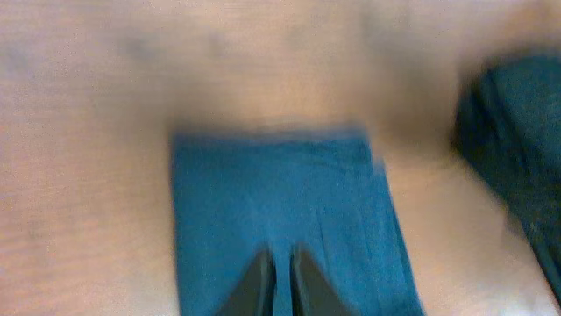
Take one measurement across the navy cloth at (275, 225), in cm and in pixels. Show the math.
Physical span ≈ 26.6 cm
Endpoints: (175, 228), (397, 223)
Span in the image = sqrt((397 - 175)^2 + (228 - 223)^2) = 222 px
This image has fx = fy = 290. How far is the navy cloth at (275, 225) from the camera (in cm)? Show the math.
Distance = focal length * physical span / span in the image = 290 * 26.6 / 222 = 34.7 cm
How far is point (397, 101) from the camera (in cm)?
42.5
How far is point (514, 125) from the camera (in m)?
0.41
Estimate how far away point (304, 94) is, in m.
0.38
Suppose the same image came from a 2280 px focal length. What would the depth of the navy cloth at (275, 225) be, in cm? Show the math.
Distance = focal length * physical span / span in the image = 2280 * 26.6 / 222 = 273.2 cm
